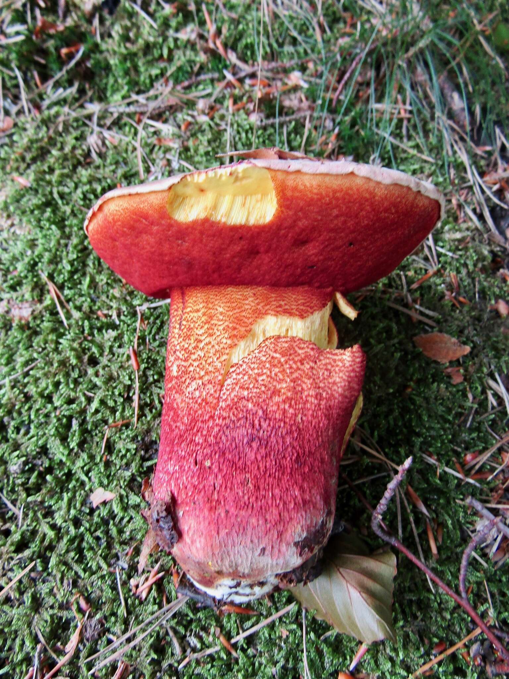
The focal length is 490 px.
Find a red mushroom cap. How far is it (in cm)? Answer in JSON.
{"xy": [264, 226], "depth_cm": 14.0}
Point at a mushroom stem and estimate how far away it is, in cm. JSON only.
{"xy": [252, 432], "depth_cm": 15.0}
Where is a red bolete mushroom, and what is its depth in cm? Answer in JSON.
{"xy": [258, 346], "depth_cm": 16.0}
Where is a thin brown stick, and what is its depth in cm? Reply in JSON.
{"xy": [238, 637], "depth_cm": 18.5}
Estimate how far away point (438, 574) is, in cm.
19.1
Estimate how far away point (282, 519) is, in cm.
14.4
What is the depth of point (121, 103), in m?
0.247
